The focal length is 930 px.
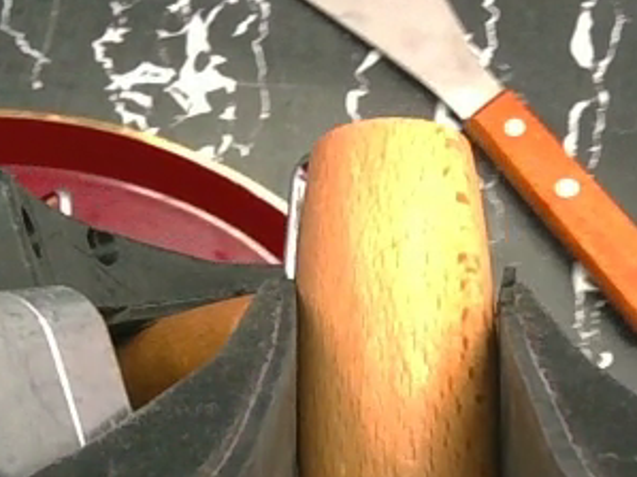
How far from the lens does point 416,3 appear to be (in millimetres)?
367

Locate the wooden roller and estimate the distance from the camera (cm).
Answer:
(395, 305), 12.7 cm

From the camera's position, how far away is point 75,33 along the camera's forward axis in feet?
1.128

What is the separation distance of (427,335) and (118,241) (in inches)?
3.35

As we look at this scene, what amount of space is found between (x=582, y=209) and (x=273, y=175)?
0.117 metres

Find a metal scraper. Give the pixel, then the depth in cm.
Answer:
(456, 79), 35.8 cm

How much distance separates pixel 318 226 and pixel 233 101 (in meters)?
0.217

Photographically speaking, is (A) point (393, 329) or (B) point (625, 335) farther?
(B) point (625, 335)

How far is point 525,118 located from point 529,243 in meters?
0.049

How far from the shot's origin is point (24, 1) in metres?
0.344

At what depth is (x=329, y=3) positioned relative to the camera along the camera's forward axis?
1.183ft

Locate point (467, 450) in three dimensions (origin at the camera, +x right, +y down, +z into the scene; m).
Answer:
(0.020, 0.027, 0.120)

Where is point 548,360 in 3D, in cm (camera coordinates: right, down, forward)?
(2.7, 1.4, 10.5)

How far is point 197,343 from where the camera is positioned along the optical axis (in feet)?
0.583

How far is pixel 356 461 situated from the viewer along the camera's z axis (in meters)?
0.120

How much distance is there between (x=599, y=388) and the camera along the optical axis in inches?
3.82

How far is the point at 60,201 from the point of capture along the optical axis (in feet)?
1.000

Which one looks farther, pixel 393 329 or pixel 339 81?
pixel 339 81
